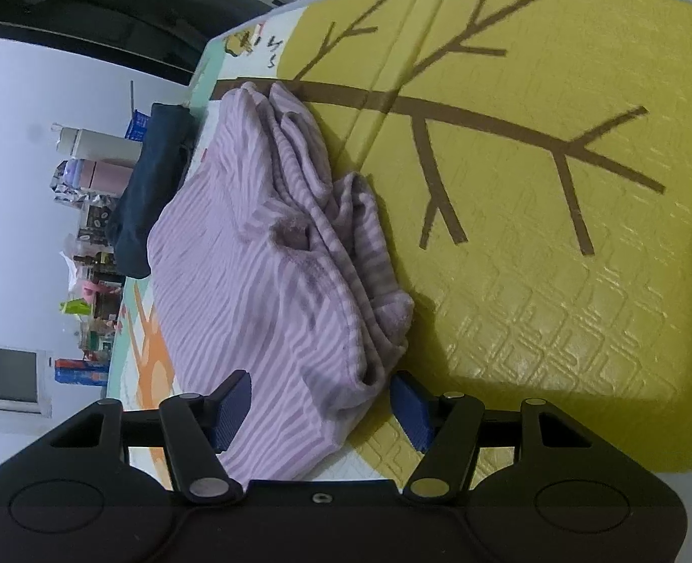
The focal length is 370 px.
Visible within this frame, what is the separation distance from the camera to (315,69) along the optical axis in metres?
0.271

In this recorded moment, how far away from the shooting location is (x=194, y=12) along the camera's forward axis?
2.078 metres

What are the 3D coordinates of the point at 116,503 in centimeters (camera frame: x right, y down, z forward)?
(-3.6, 3.5, 4.4)

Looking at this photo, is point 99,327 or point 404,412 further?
point 99,327

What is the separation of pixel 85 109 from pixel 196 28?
189.9 centimetres

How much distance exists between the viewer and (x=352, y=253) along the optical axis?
190 millimetres

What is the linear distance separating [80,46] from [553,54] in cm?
162.4

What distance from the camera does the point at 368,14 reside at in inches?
9.23

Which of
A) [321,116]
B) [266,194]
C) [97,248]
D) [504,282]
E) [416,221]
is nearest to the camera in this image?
[504,282]

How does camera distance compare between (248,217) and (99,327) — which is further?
(99,327)

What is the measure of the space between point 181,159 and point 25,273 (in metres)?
1.316

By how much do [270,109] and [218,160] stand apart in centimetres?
7.6

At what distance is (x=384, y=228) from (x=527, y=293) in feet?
0.278

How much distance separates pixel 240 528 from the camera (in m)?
0.045

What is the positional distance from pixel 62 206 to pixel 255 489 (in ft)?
5.290

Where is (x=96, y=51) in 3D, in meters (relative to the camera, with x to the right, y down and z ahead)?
(-0.963, -0.932, 1.033)

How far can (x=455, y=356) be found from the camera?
0.149 metres

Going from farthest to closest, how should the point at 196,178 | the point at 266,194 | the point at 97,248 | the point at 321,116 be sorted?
the point at 97,248 → the point at 196,178 → the point at 321,116 → the point at 266,194

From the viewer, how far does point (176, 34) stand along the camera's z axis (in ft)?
7.514

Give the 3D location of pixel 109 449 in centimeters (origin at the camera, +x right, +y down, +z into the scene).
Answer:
(-4.7, 3.4, 5.9)

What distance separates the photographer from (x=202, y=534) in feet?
0.140

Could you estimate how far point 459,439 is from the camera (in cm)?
7.3
